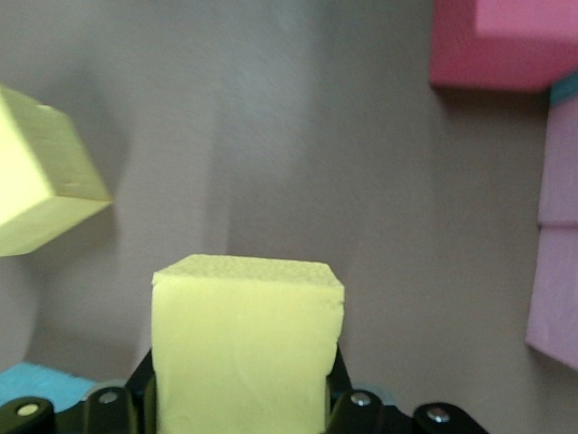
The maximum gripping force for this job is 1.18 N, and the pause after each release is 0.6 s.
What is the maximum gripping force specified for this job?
The maximum gripping force specified is 1.18 N.
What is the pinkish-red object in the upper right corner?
It is a block that appears to be made of foam.
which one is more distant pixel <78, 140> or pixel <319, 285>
Pixel <78, 140>
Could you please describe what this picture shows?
The picture shows several coloured foam-like blocks on or above a plain grey surface, with parts of a black gripper visible along the bottom edge.
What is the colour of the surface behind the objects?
Grey
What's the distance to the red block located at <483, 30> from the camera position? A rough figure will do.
Approximately 0.17 metres
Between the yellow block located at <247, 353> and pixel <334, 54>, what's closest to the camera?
The yellow block located at <247, 353>
